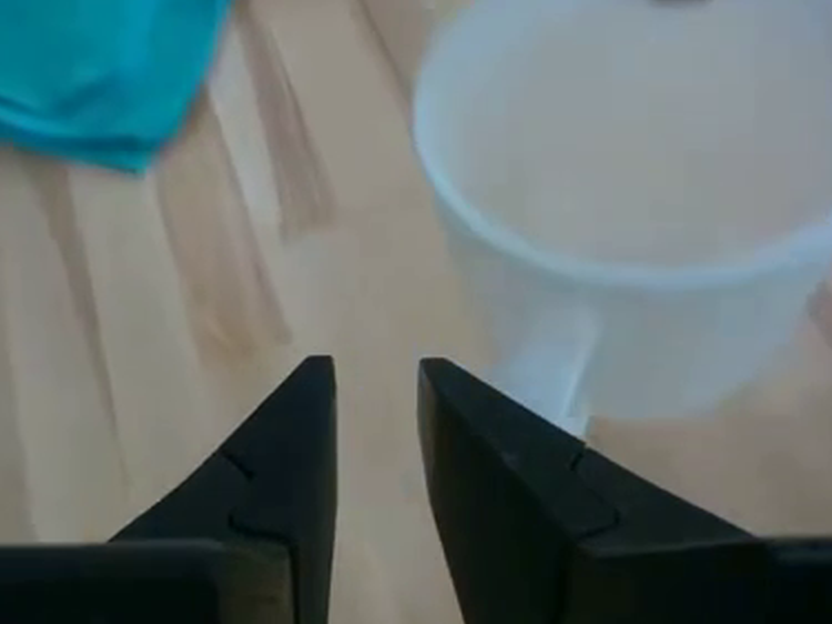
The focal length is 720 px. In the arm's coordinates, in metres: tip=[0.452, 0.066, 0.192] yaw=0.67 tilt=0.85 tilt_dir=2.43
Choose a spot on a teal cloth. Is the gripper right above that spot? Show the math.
Teal cloth: pixel (65, 76)
Where the gripper would land: (459, 538)
Error right in the picture ≈ -0.202 m
Error up in the picture ≈ 0.248 m
Picture right, in the arm's axes = (cos(yaw), sin(yaw)) = (cos(0.67), sin(0.67)) = (0.784, 0.621)
Picture up, in the arm's axes = (-sin(yaw), cos(yaw)) = (-0.621, 0.784)
Move = error right * picture right + error up * picture up = -0.202 * (0.784, 0.621) + 0.248 * (-0.621, 0.784) = (-0.312, 0.069) m
Goal = tip + move = (0.452, 0.066) + (-0.312, 0.069) = (0.140, 0.135) m
Length of the move = sqrt((-0.312)^2 + 0.069^2) = 0.320 m
Lined up (within 0.02 m)? 0.320 >= 0.02, so no
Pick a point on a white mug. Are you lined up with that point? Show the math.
White mug: pixel (662, 134)
Where the gripper would land: (459, 538)
Error right in the picture ≈ 0.063 m
Error up in the picture ≈ 0.080 m
Picture right, in the arm's axes = (cos(yaw), sin(yaw)) = (cos(0.67), sin(0.67)) = (0.784, 0.621)
Picture up, in the arm's axes = (-sin(yaw), cos(yaw)) = (-0.621, 0.784)
Move = error right * picture right + error up * picture up = 0.063 * (0.784, 0.621) + 0.080 * (-0.621, 0.784) = (0.000, 0.102) m
Goal = tip + move = (0.452, 0.066) + (0.000, 0.102) = (0.452, 0.168) m
Length of the move = sqrt(0.000^2 + 0.102^2) = 0.102 m
Lined up (within 0.02 m)? 0.102 >= 0.02, so no
